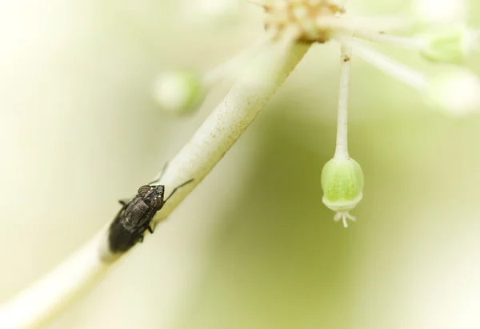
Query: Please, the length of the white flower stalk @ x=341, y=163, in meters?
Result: Approximately 0.015 meters.
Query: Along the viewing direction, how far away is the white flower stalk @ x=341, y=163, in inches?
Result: Approximately 3.0 inches.
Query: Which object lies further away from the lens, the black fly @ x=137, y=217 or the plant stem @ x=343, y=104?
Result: The black fly.
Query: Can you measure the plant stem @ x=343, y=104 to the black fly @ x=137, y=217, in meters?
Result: Approximately 0.033 meters.
